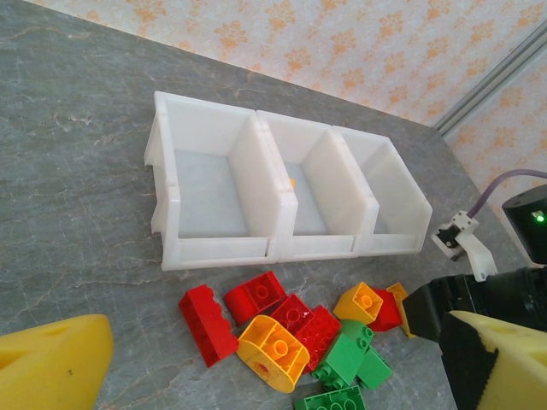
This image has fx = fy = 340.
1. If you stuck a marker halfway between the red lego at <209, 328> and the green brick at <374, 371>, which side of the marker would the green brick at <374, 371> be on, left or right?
Right.
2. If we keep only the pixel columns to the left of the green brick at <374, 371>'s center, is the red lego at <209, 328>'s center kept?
Yes.
